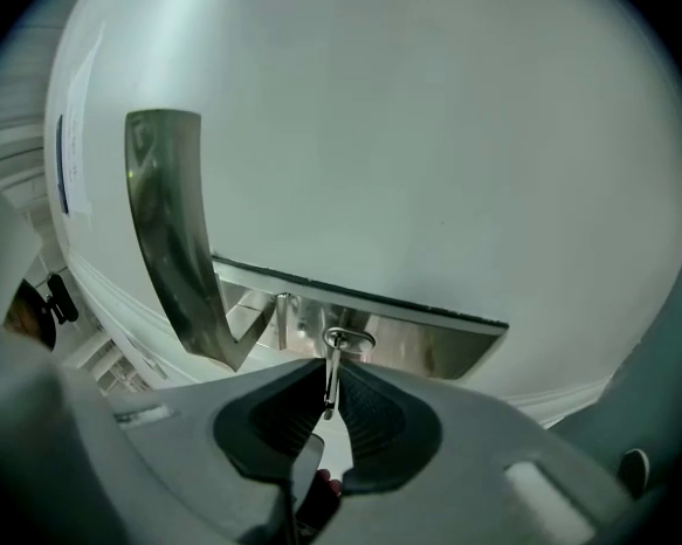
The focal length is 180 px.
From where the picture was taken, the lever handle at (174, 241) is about 46 mm away.
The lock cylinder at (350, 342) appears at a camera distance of 123 mm.
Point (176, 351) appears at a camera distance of 191 mm.
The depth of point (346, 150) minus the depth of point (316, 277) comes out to -35 mm.
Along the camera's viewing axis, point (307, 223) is 93 mm out.
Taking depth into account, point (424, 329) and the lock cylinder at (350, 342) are 51 mm apart.
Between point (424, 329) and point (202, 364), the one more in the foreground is point (424, 329).
